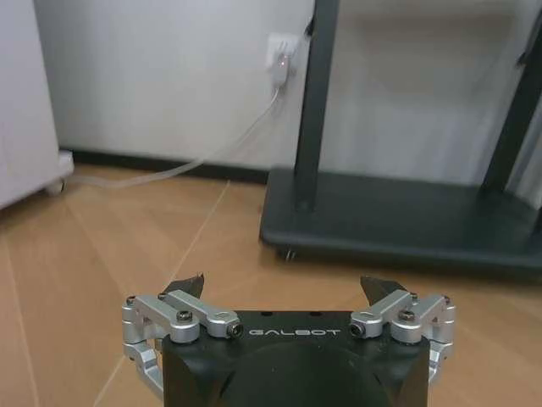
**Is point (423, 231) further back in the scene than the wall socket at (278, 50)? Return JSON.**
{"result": false}

